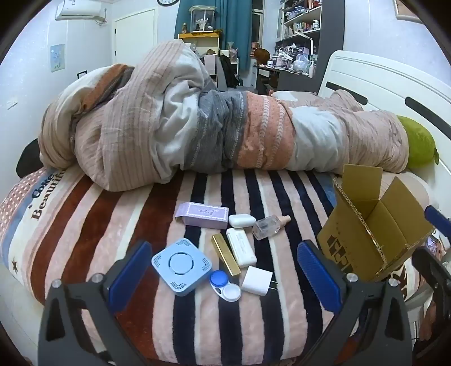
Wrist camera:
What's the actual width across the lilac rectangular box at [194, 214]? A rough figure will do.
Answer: 5cm.
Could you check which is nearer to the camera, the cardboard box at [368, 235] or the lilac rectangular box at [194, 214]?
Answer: The cardboard box.
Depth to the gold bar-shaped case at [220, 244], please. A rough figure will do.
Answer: 31cm.
